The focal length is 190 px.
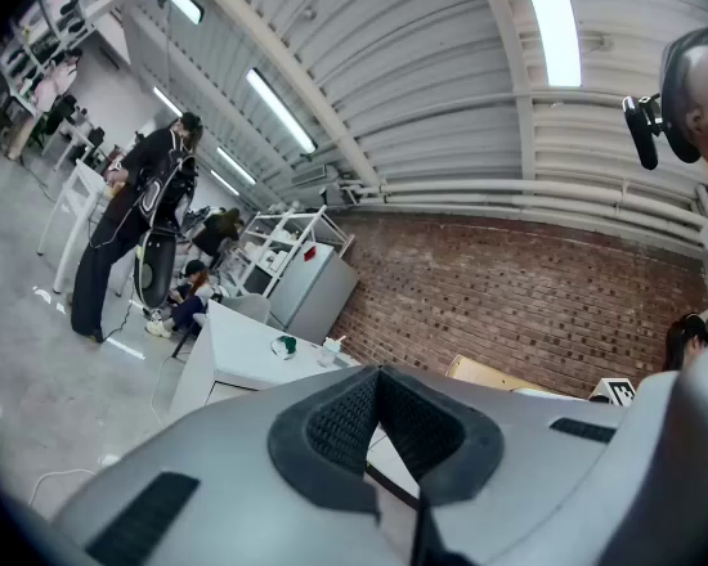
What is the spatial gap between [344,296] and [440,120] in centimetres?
207.5

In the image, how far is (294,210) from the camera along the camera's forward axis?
300.5 centimetres

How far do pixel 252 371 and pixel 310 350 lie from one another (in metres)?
0.635

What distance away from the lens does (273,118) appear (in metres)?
2.422

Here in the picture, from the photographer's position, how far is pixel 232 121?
8.556 feet

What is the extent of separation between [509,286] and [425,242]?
3.237 ft

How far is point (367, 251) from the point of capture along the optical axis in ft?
8.137

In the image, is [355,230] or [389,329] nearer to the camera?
[389,329]

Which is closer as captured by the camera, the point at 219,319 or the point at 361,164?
the point at 219,319

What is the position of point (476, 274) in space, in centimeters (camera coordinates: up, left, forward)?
(6.4, -109.1, 152.7)

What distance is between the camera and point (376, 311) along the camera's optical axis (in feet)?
6.482

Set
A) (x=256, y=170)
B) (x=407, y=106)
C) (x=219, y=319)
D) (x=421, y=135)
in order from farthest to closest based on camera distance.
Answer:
(x=256, y=170), (x=421, y=135), (x=407, y=106), (x=219, y=319)

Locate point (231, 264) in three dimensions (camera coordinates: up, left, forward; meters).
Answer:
(0.332, 2.391, 3.493)

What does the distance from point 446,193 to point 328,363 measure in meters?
1.978

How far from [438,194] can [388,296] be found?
3.999 feet

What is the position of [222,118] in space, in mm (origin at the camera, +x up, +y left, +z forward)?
(3266, 2817, 2838)

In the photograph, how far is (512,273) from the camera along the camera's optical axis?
1329 mm

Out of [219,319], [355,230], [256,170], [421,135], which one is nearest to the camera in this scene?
[219,319]

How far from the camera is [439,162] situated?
1843 millimetres

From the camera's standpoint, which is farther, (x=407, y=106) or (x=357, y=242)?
(x=357, y=242)

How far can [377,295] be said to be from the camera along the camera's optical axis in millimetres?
2064

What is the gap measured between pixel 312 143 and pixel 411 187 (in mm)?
1340

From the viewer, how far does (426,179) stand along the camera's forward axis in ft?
7.143
